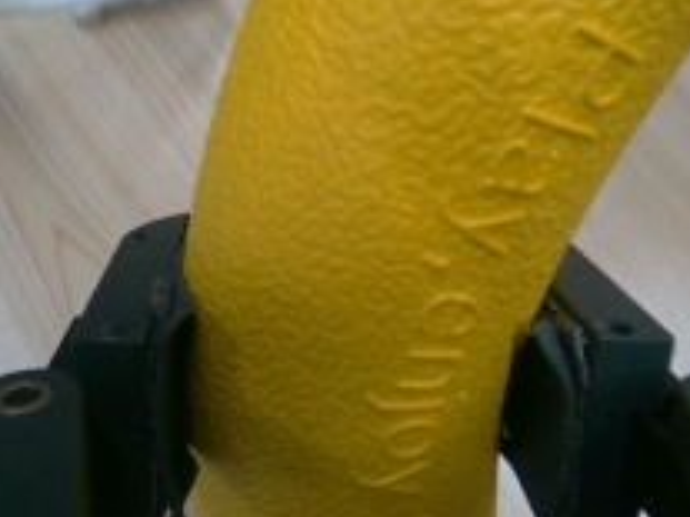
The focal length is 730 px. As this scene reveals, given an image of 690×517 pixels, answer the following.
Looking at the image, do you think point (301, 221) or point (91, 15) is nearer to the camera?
point (301, 221)

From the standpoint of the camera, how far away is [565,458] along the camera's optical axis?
3.01 inches

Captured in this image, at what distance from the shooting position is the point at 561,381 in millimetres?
76

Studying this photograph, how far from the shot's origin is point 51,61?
28.7cm

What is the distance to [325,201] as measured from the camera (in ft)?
0.22

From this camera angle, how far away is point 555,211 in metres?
0.07

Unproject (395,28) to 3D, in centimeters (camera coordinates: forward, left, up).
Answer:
(6.1, -0.4, 1.9)

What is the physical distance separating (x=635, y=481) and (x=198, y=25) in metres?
0.26

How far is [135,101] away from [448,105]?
0.24 m

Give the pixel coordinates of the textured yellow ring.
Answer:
[405, 111]

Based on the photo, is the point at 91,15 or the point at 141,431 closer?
the point at 141,431

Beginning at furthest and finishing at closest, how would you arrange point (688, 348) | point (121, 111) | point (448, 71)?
point (121, 111) > point (688, 348) > point (448, 71)

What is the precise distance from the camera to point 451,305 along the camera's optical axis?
0.07 metres

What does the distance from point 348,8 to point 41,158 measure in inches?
9.66

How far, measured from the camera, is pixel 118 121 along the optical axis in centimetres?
27.8

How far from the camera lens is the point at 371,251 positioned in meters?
0.07

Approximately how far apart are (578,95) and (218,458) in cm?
5.4

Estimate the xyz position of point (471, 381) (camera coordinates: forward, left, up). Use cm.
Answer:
(7.6, -1.3, -1.2)
